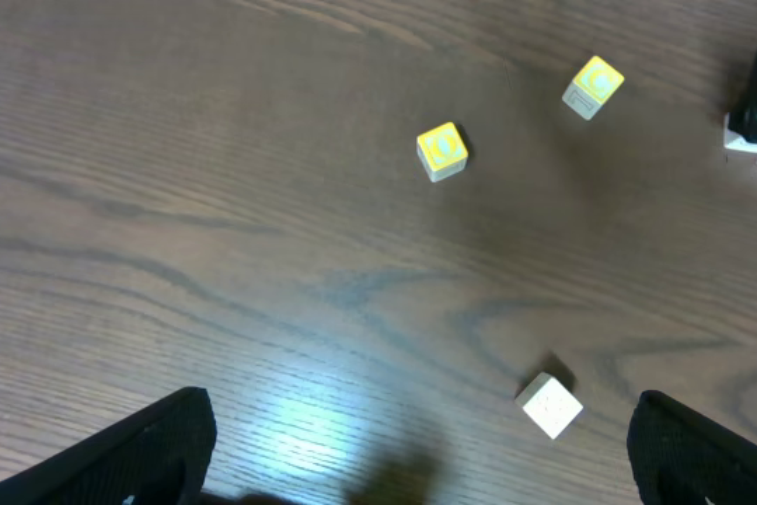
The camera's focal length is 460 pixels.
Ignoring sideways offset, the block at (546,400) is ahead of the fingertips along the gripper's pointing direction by 16.4 centimeters.
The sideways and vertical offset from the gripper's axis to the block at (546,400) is 8.8 centimeters right and 15.5 centimeters down.
